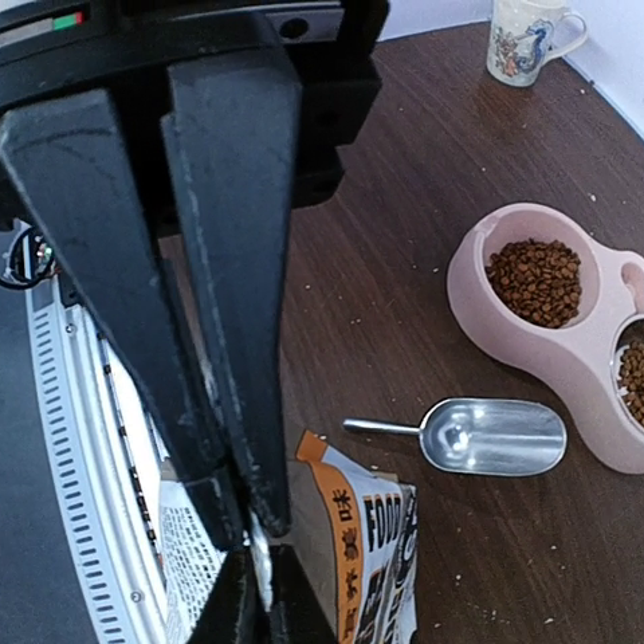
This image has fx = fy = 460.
- the pink double bowl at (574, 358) L/R of the fingertips: Right.
- the metal scoop at (467, 435) left/right of gripper: Right.
- remaining TCP advance to the metal scoop at (467, 435): 19.7 cm.
